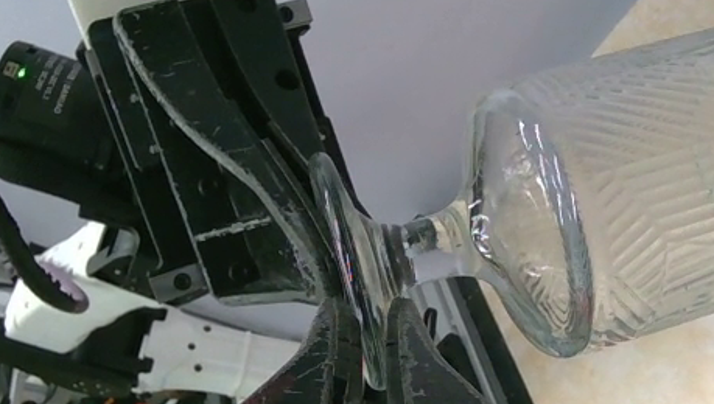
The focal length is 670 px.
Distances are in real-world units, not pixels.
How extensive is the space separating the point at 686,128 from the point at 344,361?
8.3 cm

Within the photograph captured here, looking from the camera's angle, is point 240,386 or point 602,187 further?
point 240,386

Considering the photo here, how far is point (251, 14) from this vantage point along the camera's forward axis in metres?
0.23

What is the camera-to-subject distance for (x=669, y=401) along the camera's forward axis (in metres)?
0.52

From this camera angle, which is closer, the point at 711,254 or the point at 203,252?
the point at 711,254

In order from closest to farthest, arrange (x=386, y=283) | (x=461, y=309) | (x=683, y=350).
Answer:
(x=386, y=283), (x=683, y=350), (x=461, y=309)

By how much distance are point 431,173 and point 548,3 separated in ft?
0.84

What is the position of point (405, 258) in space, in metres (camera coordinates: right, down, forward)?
(0.011, 0.013, 0.148)

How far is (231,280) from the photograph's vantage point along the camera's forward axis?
22.2 centimetres

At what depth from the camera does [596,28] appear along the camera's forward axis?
0.81 m

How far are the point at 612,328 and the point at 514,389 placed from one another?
57.6 centimetres

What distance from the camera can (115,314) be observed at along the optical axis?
1.559 ft

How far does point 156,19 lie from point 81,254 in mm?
256

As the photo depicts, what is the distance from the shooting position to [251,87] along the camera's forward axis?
0.691 feet

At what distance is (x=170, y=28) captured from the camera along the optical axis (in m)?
0.22

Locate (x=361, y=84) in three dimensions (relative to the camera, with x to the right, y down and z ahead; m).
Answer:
(0.007, -0.138, 0.801)

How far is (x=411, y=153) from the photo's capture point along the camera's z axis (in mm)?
870

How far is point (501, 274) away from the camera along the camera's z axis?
0.14 m

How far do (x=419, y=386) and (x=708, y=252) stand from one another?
0.07m

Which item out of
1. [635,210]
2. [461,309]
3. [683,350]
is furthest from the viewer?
[461,309]

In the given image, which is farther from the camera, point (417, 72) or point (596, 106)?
point (417, 72)

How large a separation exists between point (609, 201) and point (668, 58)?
1.75 inches

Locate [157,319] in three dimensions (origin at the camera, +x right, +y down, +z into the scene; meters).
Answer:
(-0.167, 0.099, 0.574)
